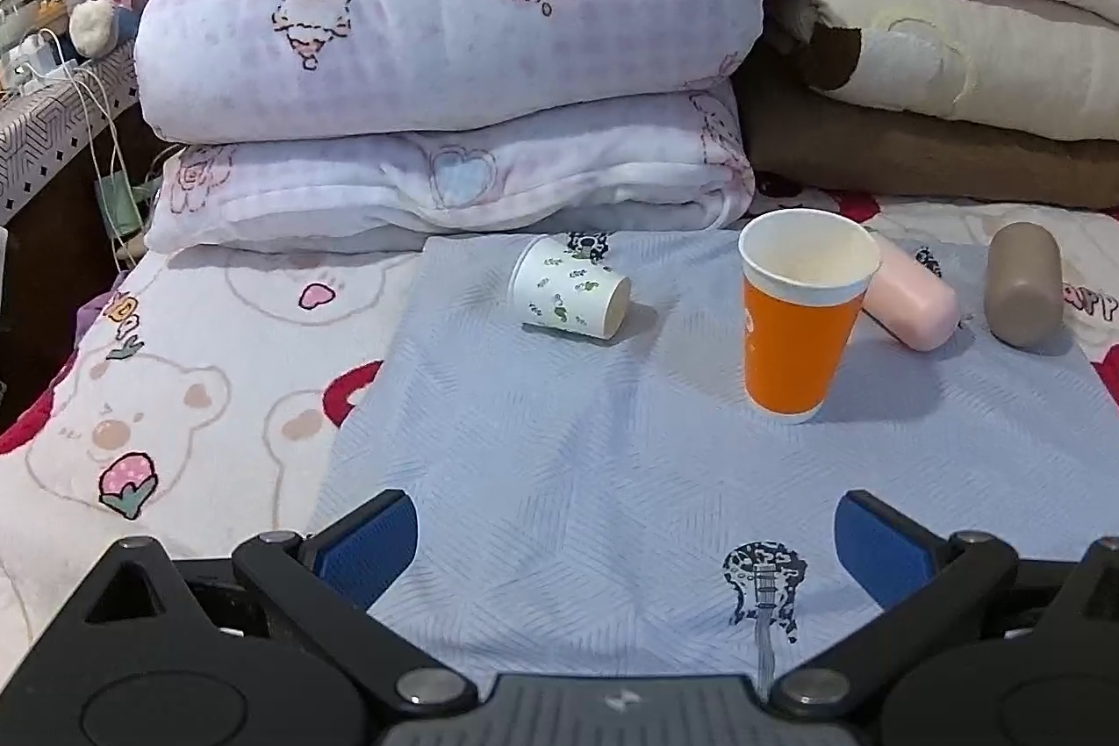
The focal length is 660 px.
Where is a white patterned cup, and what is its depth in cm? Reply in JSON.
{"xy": [570, 298], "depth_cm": 48.7}
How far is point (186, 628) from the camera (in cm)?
6.1
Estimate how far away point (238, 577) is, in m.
0.08
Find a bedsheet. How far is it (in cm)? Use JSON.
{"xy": [129, 434], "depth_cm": 45.3}
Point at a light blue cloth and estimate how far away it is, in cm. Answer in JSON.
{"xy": [612, 469], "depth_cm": 42.3}
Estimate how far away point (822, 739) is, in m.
0.05
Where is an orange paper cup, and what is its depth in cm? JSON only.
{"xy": [800, 320], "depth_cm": 37.7}
